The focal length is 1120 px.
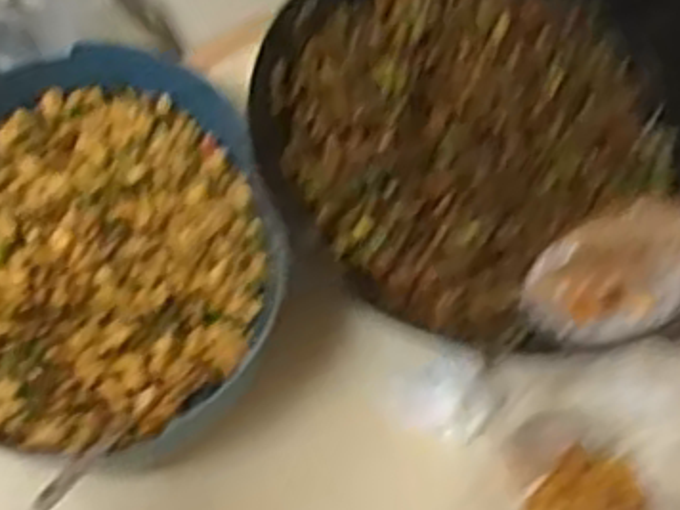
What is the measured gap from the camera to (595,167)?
0.831m

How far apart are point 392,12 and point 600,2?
6.41 inches

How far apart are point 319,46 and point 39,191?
21.6cm

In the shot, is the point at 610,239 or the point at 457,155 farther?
the point at 457,155

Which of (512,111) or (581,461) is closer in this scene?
(581,461)

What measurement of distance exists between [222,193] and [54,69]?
14.6 cm

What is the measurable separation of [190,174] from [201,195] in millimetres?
17

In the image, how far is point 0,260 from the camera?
72.6cm

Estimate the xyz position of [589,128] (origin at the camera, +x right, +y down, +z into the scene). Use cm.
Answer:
(18.3, -9.2, 82.9)

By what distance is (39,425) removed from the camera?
2.254 ft

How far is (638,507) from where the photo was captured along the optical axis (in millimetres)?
698

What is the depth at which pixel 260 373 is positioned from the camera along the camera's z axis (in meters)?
0.733

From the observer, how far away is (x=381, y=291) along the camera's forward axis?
734 millimetres

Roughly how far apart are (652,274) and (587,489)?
149mm

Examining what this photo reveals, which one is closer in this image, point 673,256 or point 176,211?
point 673,256

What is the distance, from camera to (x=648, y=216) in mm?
686

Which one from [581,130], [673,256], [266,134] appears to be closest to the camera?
[673,256]

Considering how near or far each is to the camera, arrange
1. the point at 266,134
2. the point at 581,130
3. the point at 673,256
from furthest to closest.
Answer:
1. the point at 581,130
2. the point at 266,134
3. the point at 673,256

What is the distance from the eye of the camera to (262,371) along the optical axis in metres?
0.733

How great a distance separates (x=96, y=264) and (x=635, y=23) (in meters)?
0.424

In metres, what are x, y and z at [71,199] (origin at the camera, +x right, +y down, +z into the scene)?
(-0.178, -0.037, 0.738)

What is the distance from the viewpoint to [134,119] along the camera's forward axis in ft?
2.576

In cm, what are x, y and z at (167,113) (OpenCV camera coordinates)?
(-12.3, -10.0, 79.1)
